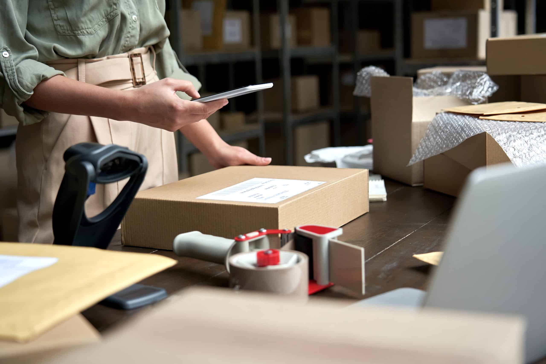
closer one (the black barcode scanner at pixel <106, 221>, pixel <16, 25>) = black barcode scanner at pixel <106, 221>
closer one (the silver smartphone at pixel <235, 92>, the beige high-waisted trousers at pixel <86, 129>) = silver smartphone
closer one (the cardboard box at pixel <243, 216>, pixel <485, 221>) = pixel <485, 221>
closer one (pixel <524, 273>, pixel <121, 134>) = pixel <524, 273>
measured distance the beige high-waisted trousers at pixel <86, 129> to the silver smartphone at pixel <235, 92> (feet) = 1.4
